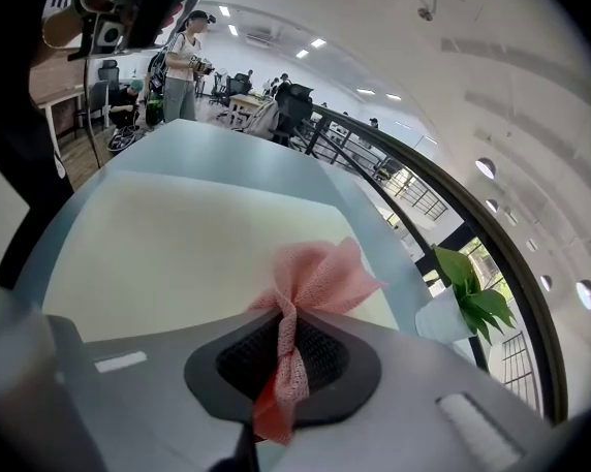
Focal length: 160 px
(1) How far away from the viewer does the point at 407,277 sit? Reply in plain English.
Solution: 35.5 centimetres.
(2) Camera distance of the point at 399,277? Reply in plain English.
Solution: Close to 33.6 centimetres.
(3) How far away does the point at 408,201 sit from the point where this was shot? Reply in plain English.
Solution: Looks like 466.4 centimetres.
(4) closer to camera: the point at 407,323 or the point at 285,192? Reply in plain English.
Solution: The point at 407,323 is the nearer one.
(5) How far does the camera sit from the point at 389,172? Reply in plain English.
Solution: The camera is 392.4 centimetres from the point at 389,172.
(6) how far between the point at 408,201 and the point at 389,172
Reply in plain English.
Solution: I'd say 153.3 centimetres.
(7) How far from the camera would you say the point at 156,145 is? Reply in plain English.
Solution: Roughly 26.7 centimetres.
